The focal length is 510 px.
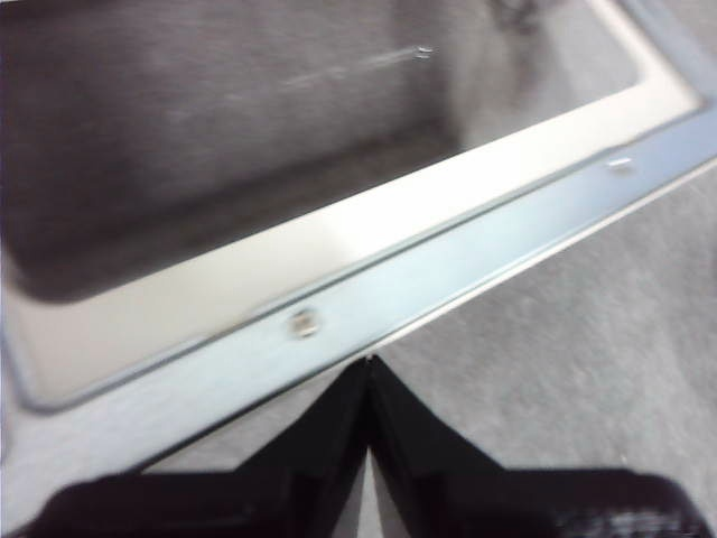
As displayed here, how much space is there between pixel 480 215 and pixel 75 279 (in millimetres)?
158

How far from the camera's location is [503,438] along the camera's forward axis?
0.243 metres

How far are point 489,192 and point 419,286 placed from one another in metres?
0.062

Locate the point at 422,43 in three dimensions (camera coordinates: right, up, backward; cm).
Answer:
(2.7, 11.1, -25.0)

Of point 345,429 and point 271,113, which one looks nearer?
point 345,429

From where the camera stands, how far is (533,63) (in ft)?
0.913

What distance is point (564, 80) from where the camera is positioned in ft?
0.936

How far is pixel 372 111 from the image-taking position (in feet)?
0.769

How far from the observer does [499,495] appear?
0.176 feet

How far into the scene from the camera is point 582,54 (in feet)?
0.964

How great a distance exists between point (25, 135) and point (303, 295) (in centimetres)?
11.1

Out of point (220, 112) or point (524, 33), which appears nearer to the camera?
point (220, 112)

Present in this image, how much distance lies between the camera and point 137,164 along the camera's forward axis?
0.627ft

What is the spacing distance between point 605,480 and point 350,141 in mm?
193

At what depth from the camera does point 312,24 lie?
0.227 metres

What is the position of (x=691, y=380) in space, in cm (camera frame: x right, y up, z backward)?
(19.0, -6.5, -30.0)

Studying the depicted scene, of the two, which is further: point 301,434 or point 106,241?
point 106,241

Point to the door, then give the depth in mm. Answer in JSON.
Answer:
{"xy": [337, 258], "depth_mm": 197}
